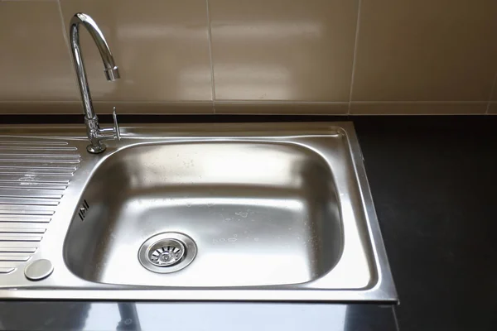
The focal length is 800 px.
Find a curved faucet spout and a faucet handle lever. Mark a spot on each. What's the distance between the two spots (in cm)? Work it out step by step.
Curved faucet spout: at (84, 80), depth: about 145.2 cm
Faucet handle lever: at (116, 124), depth: about 152.0 cm
Gap in the image plane: about 9.0 cm
Depth gap = 152.0 - 145.2 = 6.8 cm
Distance = sqrt(gap in the image plane^2 + depth gap^2) = sqrt(9.0^2 + 6.8^2) = 11.3 cm
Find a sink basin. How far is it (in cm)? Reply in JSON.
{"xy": [214, 211], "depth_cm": 157.2}
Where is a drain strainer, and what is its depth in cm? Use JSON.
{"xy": [167, 252], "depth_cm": 149.7}
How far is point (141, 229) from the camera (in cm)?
154.5
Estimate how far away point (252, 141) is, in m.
1.584
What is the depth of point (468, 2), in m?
1.512
